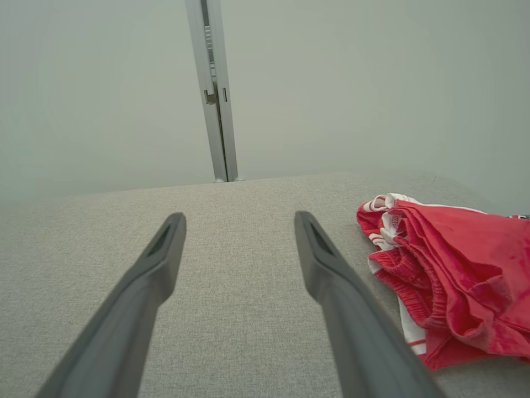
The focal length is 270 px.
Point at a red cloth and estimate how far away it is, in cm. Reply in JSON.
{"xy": [484, 275], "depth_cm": 17.9}
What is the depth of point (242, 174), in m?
0.83
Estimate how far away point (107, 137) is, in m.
0.79
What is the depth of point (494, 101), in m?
0.67
